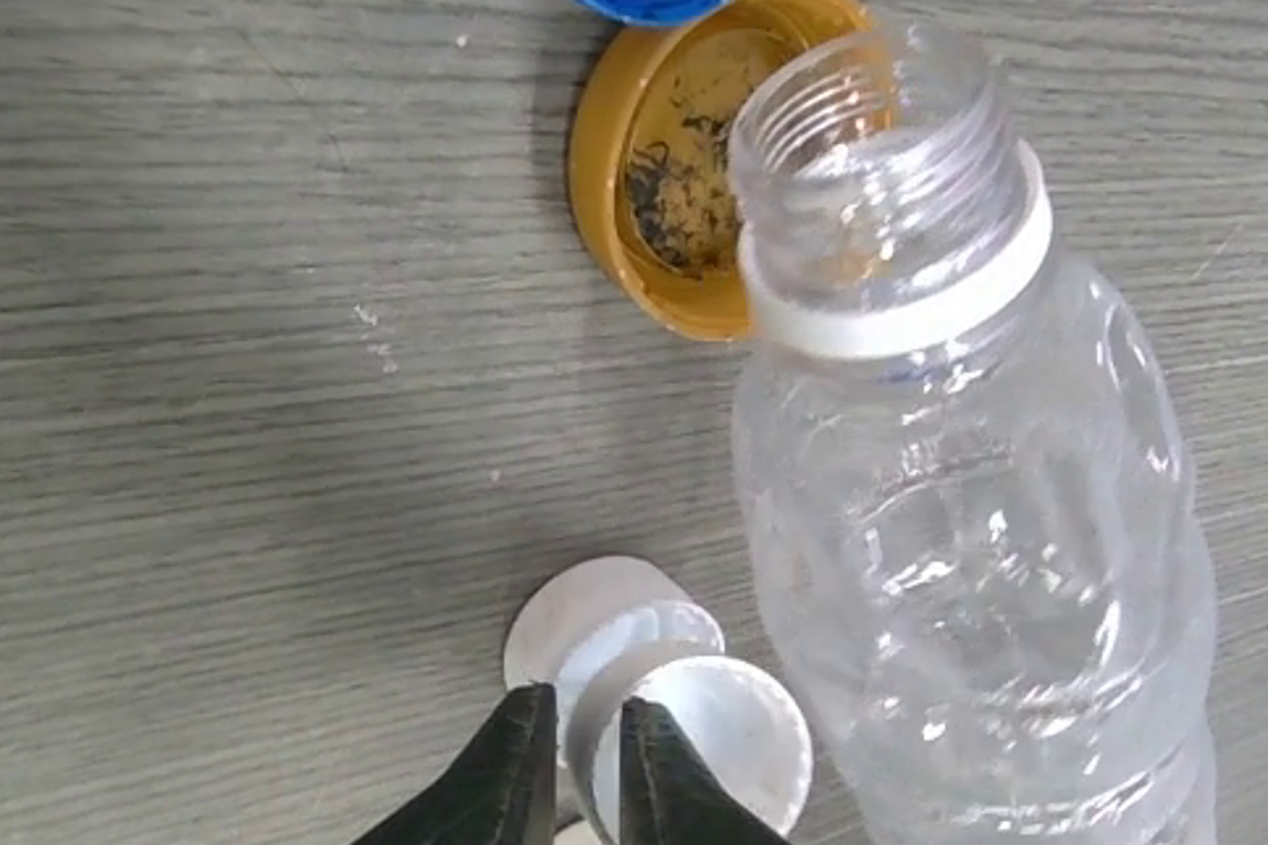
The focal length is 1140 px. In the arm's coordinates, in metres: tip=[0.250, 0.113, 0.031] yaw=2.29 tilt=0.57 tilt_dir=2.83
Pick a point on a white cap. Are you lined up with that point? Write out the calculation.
White cap: at (610, 638)
Spot straight below the gripper: (527, 657)
Offset right in the image ≈ 0.009 m
Offset up in the image ≈ 0.004 m
Image right, in the arm's axes = (cos(yaw), sin(yaw)) = (cos(2.29), sin(2.29)) = (-0.659, 0.752)
Image up, in the arm's axes = (-sin(yaw), cos(yaw)) = (-0.752, -0.659)
Move = offset right · image right + offset up · image up = 0.009 · (-0.659, 0.752) + 0.004 · (-0.752, -0.659) = (-0.009, 0.004) m
Target = tip + move = (0.250, 0.113) + (-0.009, 0.004) = (0.241, 0.117) m
Length of the move = √((-0.009)² + 0.004²) = 0.010 m
Lined up (within 0.02 m)? 0.010 < 0.02, so yes
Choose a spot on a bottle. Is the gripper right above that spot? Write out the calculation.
Bottle: at (964, 468)
Spot straight below the gripper: (527, 657)
Offset right in the image ≈ 0.054 m
Offset up in the image ≈ 0.027 m
Image right, in the arm's axes = (cos(yaw), sin(yaw)) = (cos(2.29), sin(2.29)) = (-0.659, 0.752)
Image up, in the arm's axes = (-sin(yaw), cos(yaw)) = (-0.752, -0.659)
Move = offset right · image right + offset up · image up = 0.054 · (-0.659, 0.752) + 0.027 · (-0.752, -0.659) = (-0.056, 0.023) m
Target = tip + move = (0.250, 0.113) + (-0.056, 0.023) = (0.194, 0.136) m
Length of the move = √((-0.056)² + 0.023²) = 0.061 m
Lined up (within 0.02 m)? 0.061 ≥ 0.02, so no
